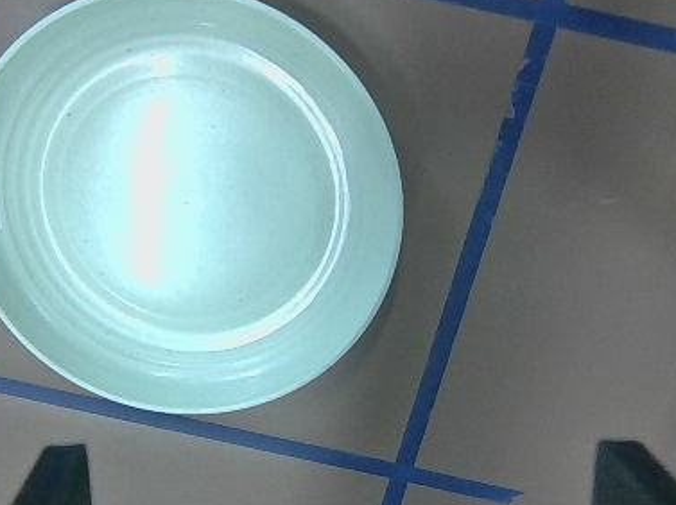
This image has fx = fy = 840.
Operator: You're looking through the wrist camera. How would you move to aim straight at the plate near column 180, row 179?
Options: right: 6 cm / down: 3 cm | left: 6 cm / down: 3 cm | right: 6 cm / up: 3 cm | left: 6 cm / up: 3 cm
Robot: left: 6 cm / up: 3 cm
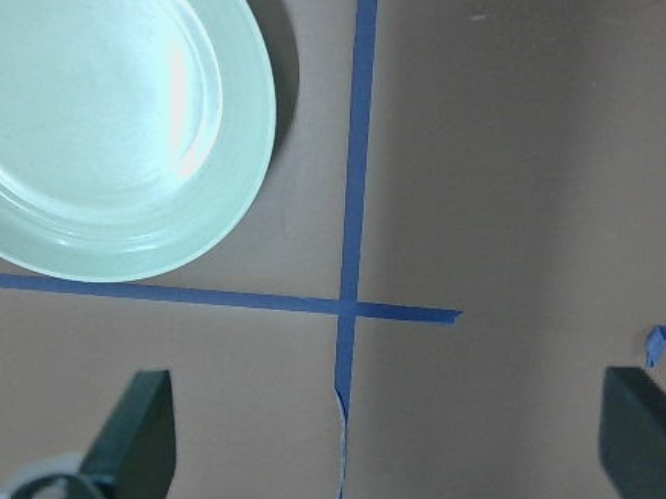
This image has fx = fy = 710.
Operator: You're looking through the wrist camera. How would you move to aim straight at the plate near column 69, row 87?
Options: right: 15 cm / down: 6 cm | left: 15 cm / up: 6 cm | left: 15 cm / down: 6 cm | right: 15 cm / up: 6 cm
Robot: left: 15 cm / up: 6 cm
